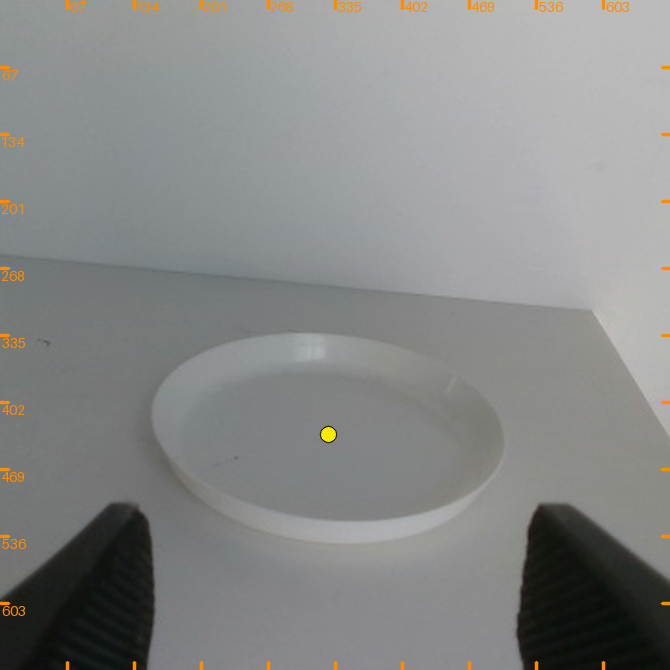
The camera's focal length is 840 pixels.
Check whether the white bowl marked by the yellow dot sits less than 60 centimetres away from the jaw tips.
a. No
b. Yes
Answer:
b.
